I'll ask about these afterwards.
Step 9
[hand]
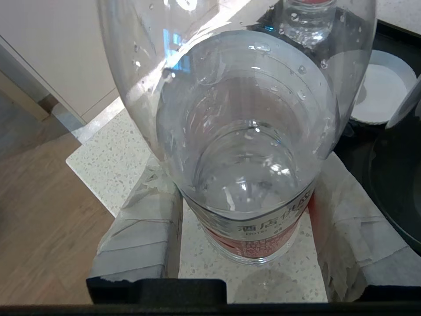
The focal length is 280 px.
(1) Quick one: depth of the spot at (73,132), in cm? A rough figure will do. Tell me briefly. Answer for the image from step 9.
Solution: Its depth is about 143 cm.
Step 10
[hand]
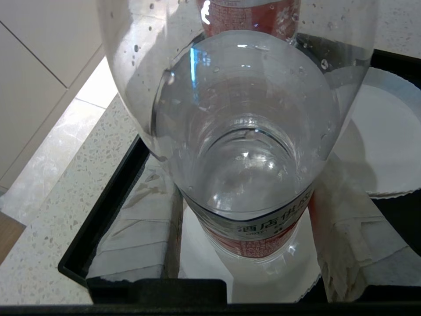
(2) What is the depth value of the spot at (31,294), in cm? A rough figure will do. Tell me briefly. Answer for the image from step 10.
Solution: 19 cm or so.
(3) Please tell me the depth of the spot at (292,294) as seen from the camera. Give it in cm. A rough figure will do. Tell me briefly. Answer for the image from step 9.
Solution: Somewhere near 24 cm.
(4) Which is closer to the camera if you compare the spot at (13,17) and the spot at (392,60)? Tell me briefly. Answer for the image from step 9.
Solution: The spot at (392,60) is the nearer one.
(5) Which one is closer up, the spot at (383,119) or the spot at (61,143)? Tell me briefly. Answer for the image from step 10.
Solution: That would be the spot at (383,119).
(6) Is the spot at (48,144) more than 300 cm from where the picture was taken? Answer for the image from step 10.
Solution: No.
